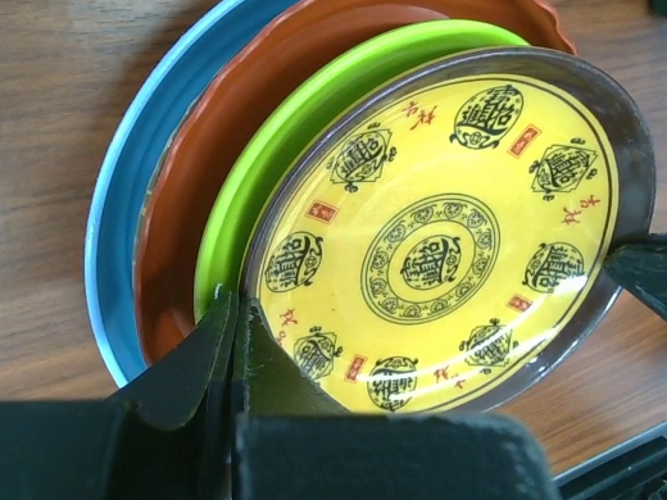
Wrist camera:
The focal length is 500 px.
Would lifting the light blue plate at (x=125, y=167) straight up in the picture leave it on the right side of the image?

no

To group a napkin with the light blue plate at (x=125, y=167), which side of the photo, right or left, should it be placed on?

left

